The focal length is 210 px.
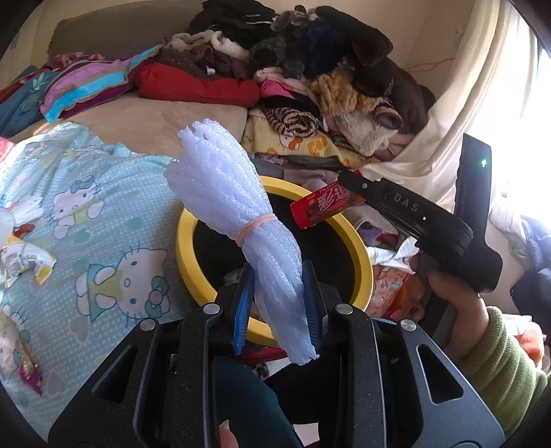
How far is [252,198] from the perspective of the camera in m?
0.112

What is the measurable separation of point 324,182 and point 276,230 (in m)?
0.649

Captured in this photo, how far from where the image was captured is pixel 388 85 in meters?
0.641

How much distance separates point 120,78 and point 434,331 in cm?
102.1

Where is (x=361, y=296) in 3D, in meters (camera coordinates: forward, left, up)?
(0.246, -0.112, -0.100)

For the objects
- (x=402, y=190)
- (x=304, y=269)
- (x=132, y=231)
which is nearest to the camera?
(x=304, y=269)

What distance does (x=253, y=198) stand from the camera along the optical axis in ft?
0.367

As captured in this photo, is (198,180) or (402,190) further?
(402,190)

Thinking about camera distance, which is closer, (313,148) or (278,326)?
(278,326)

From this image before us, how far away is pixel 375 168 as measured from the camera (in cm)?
79.6

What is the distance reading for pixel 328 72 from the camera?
0.681m

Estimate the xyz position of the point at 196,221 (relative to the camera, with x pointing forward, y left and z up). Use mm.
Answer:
(250, 98, -2)

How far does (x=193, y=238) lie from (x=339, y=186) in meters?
0.174

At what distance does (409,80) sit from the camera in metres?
0.782

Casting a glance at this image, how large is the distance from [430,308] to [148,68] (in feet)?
3.216

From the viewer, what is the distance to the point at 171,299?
0.679 ft

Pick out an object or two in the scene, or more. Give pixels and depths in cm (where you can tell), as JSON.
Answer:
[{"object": "Hello Kitty blanket", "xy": [86, 213]}, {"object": "crumpled wrapper", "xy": [24, 265]}, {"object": "red tube", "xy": [324, 206], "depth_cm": 22.9}, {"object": "pale rubber band", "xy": [257, 223]}, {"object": "yellow-rimmed bin", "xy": [362, 258], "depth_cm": 30.0}]

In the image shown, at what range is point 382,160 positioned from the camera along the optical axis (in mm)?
835
